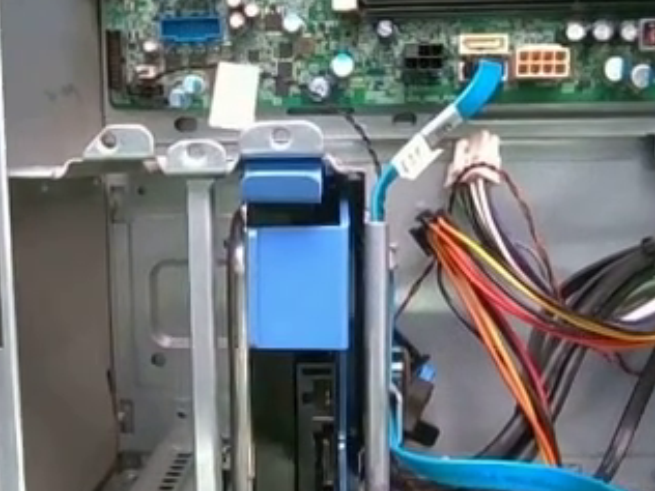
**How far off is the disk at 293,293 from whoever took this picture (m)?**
approx. 0.174 meters

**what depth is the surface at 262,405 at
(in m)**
approx. 0.182 meters

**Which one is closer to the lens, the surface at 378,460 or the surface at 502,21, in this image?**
the surface at 378,460

